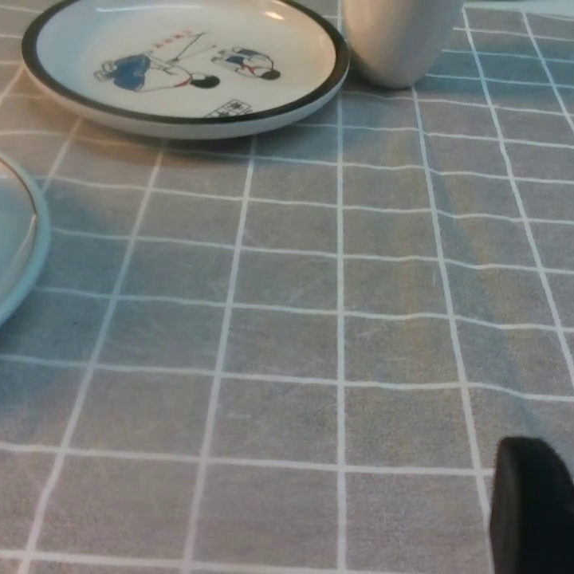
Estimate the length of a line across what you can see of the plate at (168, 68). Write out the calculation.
True size ≈ 18.0 cm
Opposite edges: (27, 69), (347, 69)
Apparent size = 347 − 27 = 320 px
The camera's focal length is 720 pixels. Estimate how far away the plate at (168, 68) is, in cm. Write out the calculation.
Distance = focal length × true size ÷ apparent size = 720 × 18.0 ÷ 320 = 40.5 cm
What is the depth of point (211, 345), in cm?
29.0
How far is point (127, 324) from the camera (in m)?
0.295
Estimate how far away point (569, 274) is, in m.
0.346
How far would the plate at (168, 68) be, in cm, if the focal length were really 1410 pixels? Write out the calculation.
Distance = focal length × true size ÷ apparent size = 1410 × 18.0 ÷ 320 = 79.3 cm
